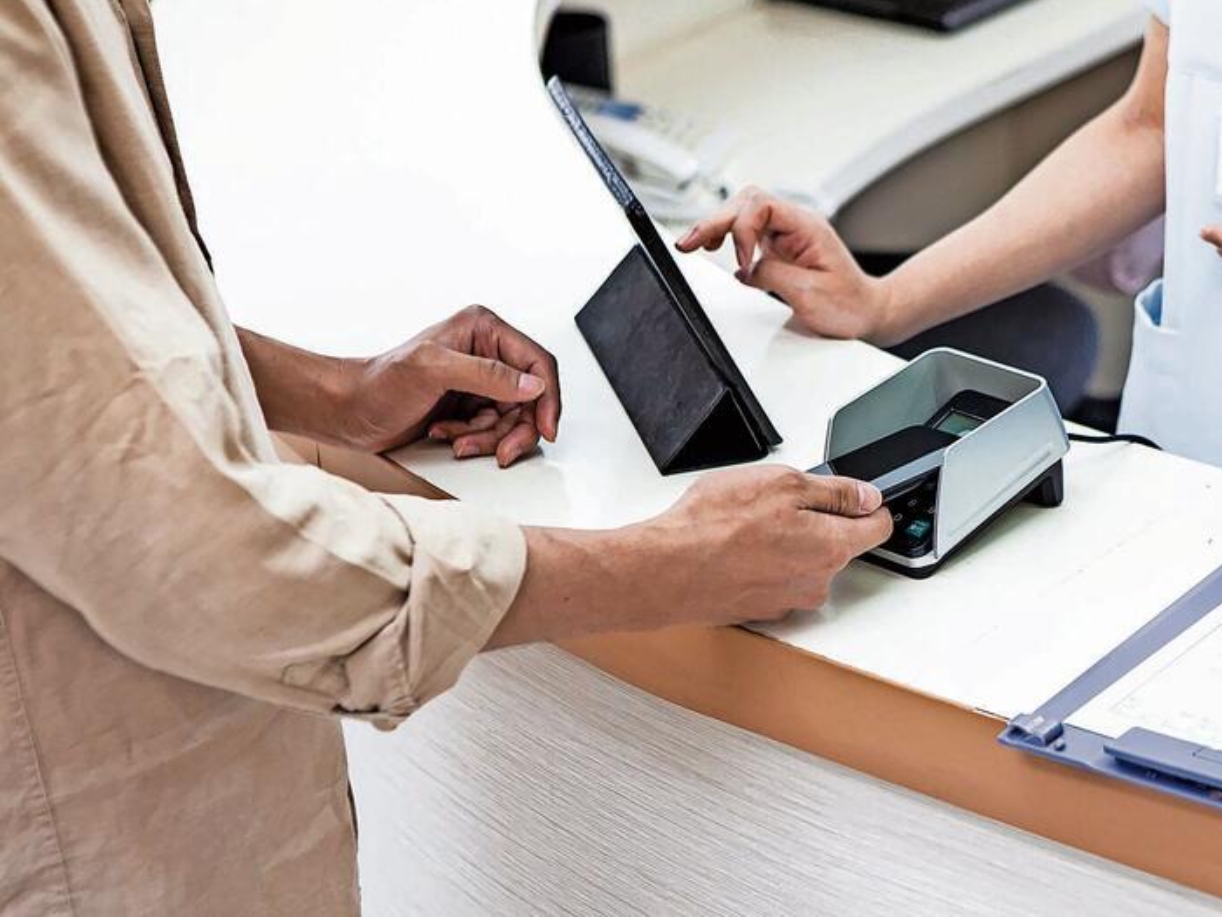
**Question:** Please estimate the real-world length of the black tablet case seen at x=664, y=343, taking its longest visible dimension.
a) 1.8 feet
b) 0.9 feet
c) 0.4 feet
d) 3.7 feet
**Answer:** b) 0.9 feet

